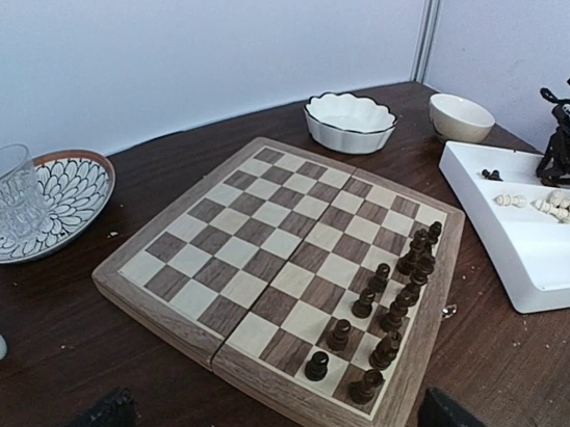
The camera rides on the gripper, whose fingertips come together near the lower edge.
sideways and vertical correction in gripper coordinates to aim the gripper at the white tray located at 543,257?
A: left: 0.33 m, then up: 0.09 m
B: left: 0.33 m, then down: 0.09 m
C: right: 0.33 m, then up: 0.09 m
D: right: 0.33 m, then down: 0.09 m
D
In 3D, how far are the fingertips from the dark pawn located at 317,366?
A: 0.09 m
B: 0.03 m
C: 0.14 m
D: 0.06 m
C
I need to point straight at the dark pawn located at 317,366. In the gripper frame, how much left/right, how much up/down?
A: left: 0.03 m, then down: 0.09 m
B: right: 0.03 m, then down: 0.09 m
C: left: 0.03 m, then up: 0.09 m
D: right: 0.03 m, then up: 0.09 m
B
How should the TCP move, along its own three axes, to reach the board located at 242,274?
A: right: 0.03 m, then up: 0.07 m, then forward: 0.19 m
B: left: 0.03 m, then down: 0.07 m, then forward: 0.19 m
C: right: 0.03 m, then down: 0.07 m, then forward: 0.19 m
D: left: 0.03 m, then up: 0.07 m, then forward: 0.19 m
B
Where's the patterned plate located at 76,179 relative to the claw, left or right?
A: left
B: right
A
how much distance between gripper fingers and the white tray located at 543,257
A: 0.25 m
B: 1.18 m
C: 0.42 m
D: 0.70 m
C
